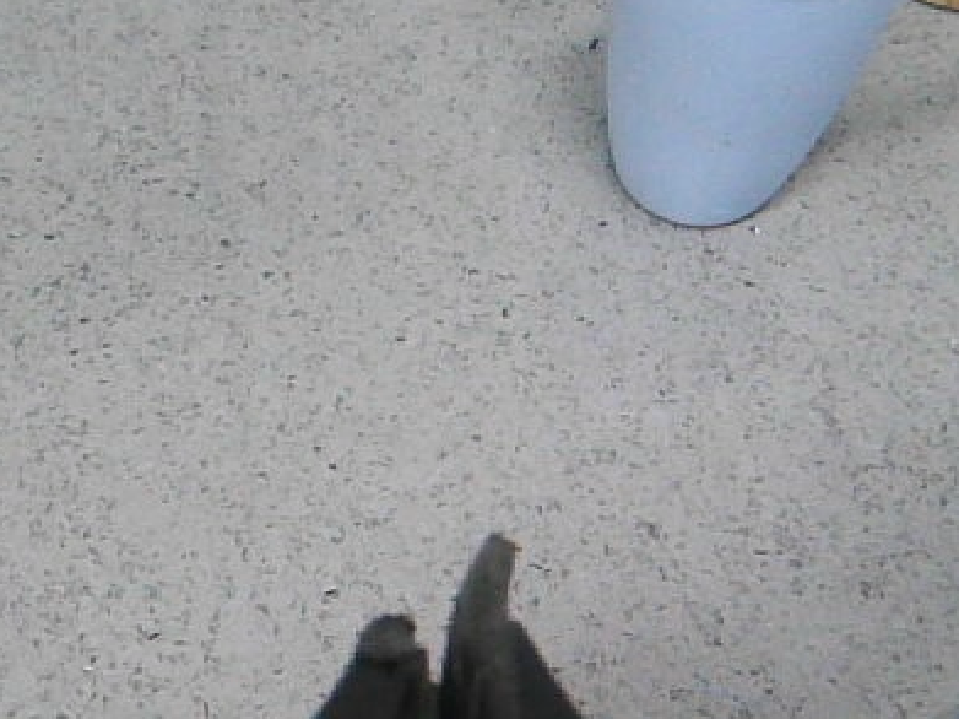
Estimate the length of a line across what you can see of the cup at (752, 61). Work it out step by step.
Real span ≈ 6.8 cm
Edges: (609, 61), (864, 61)
Span in pixels = 864 - 609 = 255 px
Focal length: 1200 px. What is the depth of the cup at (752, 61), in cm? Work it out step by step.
Distance from the camera = focal length * real span / span in pixels = 1200 * 6.8 / 255 = 32.0 cm
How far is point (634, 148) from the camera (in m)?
0.363
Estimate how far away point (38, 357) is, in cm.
35.3
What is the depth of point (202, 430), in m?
0.343
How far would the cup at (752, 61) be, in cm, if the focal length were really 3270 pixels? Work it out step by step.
Distance from the camera = focal length * real span / span in pixels = 3270 * 6.8 / 255 = 87.2 cm
